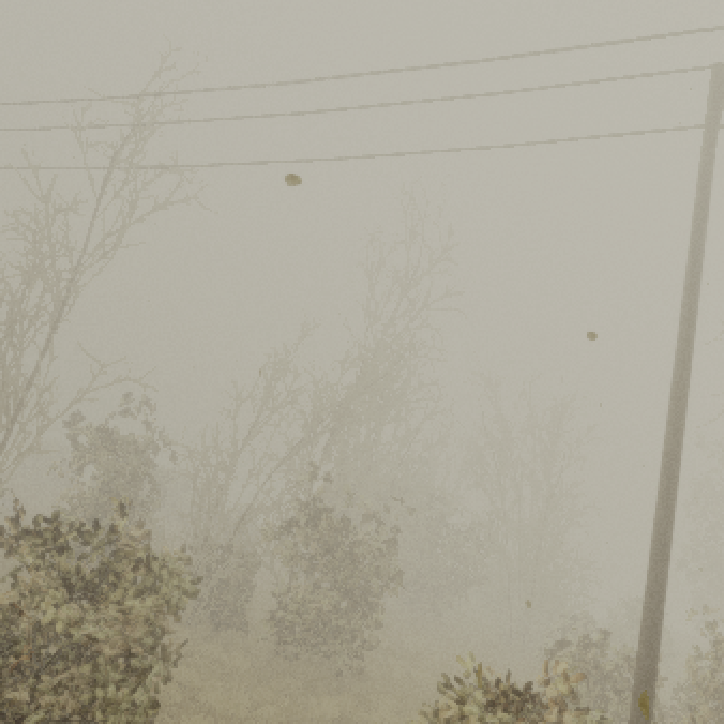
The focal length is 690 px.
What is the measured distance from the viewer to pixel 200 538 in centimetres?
1805

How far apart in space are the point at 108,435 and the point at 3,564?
456 cm

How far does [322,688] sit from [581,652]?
5.35 metres

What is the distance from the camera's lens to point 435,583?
25623 millimetres

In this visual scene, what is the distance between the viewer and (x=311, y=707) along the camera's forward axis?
43.3ft

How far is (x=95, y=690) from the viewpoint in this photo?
862 centimetres

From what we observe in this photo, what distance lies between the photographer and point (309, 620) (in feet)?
50.1

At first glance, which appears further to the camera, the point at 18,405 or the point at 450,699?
the point at 18,405

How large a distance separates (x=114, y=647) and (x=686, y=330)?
28.5ft

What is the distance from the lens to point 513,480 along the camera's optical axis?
101 ft

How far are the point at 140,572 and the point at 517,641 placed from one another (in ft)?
69.3

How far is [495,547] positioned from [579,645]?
11.5 metres

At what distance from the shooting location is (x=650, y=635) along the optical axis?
898cm

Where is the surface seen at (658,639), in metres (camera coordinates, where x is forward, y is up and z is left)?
(8.97, -3.56, -3.88)

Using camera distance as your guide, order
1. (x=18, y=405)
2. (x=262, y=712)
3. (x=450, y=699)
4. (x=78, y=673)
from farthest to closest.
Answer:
(x=18, y=405) → (x=262, y=712) → (x=78, y=673) → (x=450, y=699)

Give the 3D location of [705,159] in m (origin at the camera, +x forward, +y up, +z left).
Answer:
(10.31, 3.23, -5.50)

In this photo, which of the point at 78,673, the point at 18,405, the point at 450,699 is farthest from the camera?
the point at 18,405

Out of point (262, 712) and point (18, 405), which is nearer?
point (262, 712)

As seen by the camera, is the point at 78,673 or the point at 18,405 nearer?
the point at 78,673

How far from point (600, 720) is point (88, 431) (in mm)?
14880

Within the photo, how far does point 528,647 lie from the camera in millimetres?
25256

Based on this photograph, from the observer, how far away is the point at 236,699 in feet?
43.7

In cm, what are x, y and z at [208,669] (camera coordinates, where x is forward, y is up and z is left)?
(1460, -610, 299)
